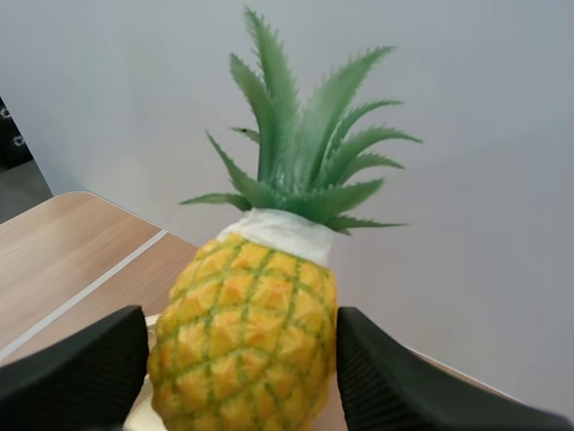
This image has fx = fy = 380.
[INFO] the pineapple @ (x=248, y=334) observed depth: 0.09 m.
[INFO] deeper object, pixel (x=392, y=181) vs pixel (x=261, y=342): Pixel (x=392, y=181).
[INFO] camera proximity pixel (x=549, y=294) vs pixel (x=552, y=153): Pixel (x=552, y=153).
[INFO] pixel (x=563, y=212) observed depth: 0.25 m.
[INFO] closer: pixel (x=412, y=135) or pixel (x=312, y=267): Pixel (x=312, y=267).
